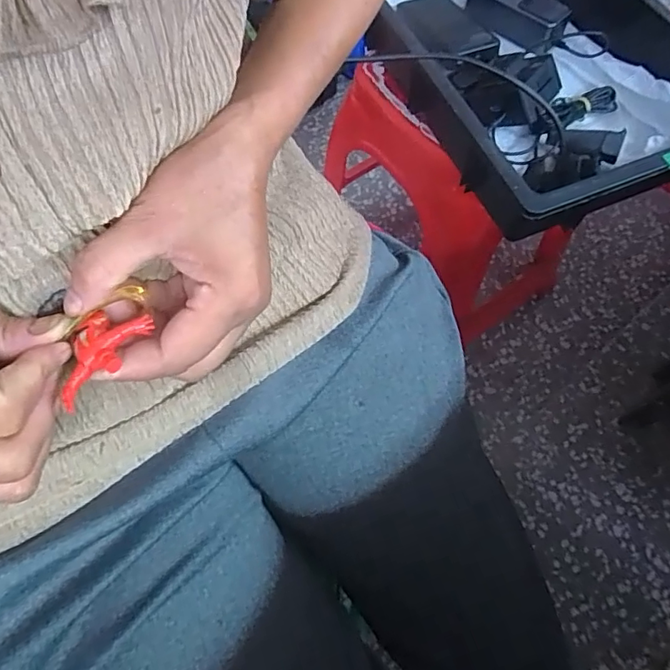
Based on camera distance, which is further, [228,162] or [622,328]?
[622,328]

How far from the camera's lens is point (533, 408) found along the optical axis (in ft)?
3.085

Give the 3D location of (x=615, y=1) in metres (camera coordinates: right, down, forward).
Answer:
(0.354, -0.421, 0.631)

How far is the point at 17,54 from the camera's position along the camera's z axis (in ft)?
0.555

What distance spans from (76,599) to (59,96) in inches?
9.63

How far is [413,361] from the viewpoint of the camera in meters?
0.384

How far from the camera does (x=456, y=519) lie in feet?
1.379

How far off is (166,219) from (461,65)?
49.1 cm

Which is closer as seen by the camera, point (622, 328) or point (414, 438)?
point (414, 438)

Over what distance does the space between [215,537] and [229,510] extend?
0.062 feet

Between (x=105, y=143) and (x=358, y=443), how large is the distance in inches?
9.58

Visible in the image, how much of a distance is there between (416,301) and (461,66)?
34.3cm

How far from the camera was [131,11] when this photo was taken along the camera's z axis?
0.552ft

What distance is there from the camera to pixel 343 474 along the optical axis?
36.9 centimetres

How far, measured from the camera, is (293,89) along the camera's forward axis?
0.266m

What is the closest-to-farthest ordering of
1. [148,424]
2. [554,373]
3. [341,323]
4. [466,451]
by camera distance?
[148,424]
[341,323]
[466,451]
[554,373]

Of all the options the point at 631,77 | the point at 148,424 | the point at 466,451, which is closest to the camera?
the point at 148,424

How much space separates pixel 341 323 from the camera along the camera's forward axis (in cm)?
35.5

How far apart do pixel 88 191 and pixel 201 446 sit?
16.6 centimetres

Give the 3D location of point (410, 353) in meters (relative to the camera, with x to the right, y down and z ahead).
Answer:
(0.052, 0.011, 0.385)

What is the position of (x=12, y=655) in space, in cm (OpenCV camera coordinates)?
(-15.3, 14.9, 28.3)

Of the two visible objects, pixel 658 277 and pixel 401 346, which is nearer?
pixel 401 346

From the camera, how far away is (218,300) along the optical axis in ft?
0.782
